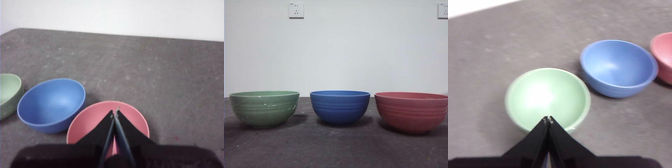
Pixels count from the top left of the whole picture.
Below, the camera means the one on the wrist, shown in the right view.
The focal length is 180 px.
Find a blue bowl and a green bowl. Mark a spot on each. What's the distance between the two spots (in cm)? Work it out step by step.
Blue bowl: at (619, 67), depth: about 44.1 cm
Green bowl: at (548, 97), depth: about 39.6 cm
Offset across the image: about 18.6 cm
Depth offset = 44.1 - 39.6 = 4.5 cm
Total distance = sqrt(offset across the image^2 + depth offset^2) = sqrt(18.6^2 + 4.5^2) = 19.1 cm
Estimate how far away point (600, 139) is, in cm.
34.6
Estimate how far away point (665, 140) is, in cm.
33.7
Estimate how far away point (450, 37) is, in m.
0.602
